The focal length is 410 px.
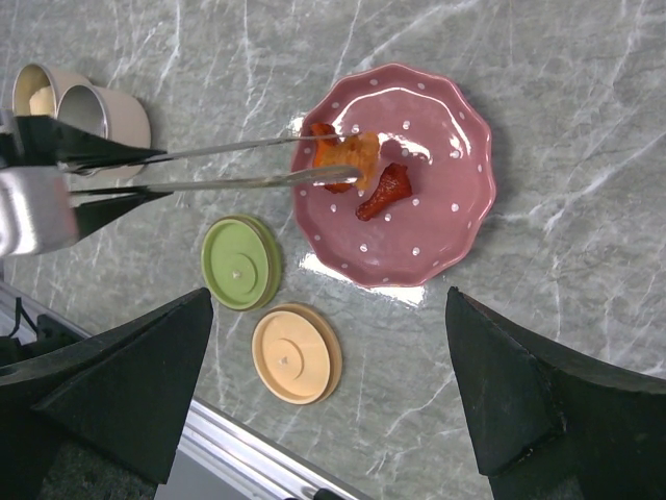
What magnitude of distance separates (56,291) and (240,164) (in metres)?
0.483

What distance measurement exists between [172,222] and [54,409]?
50.5 cm

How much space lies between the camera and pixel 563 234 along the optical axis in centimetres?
31.8

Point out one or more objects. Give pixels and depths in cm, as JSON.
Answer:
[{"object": "orange chunk", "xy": [349, 156], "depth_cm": 32.2}, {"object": "pink plate", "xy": [437, 208], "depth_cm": 35.4}]

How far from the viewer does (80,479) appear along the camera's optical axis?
0.077 metres

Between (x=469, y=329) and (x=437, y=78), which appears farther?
(x=437, y=78)

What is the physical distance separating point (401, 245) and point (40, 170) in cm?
27.1

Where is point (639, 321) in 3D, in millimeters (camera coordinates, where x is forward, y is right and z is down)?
(300, 221, 54)

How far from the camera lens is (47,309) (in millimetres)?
733

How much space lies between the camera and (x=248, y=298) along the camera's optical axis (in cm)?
47.4

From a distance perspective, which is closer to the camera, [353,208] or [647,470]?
[647,470]

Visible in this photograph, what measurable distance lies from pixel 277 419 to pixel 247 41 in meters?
0.434

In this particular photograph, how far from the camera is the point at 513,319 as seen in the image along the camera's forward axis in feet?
1.127

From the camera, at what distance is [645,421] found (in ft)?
0.165

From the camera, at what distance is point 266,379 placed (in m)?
0.466

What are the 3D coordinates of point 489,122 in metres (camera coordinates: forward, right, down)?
(0.334, 0.122, -0.103)

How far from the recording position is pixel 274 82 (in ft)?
1.424

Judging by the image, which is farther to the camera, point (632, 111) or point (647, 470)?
point (632, 111)
